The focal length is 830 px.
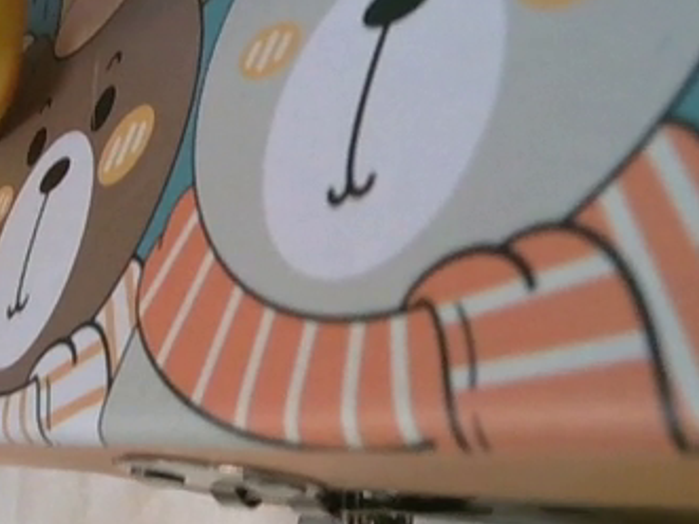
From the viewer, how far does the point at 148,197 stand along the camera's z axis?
0.230ft

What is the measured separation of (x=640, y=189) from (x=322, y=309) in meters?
0.02

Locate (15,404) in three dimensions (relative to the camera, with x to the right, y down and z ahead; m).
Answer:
(-0.032, 0.013, 0.075)

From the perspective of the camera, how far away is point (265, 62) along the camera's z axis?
0.06 metres

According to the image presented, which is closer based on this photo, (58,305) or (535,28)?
(535,28)

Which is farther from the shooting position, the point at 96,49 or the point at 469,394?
the point at 96,49

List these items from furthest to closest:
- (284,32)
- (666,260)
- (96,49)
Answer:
(96,49) → (284,32) → (666,260)

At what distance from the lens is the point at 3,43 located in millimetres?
93

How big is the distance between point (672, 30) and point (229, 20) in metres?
0.04

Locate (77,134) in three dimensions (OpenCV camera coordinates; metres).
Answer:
(-0.029, -0.014, 0.087)

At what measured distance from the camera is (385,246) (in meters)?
0.05

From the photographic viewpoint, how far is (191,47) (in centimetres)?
7.4

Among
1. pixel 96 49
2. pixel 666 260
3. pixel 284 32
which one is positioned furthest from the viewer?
pixel 96 49

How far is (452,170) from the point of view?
4.6 centimetres

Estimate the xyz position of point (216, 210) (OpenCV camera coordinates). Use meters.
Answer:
(-0.010, -0.004, 0.062)

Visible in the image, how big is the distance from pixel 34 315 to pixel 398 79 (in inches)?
1.82

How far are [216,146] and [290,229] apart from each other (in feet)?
0.05

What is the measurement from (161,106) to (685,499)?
53 mm

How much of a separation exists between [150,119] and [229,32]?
0.01 m

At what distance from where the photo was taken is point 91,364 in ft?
0.22

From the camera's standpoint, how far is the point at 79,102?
0.09 m

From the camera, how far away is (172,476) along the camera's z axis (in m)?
0.07

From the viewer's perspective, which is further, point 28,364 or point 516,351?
point 28,364
